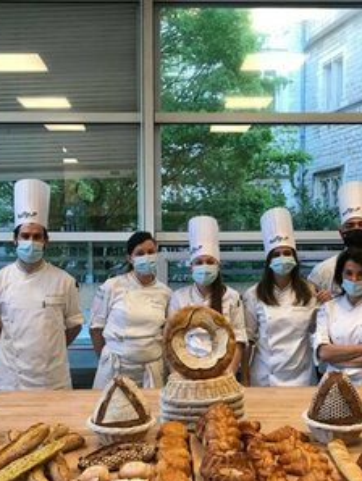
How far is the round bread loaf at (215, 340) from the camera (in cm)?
176.9
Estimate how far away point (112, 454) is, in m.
1.516
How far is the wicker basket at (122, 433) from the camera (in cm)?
161.9
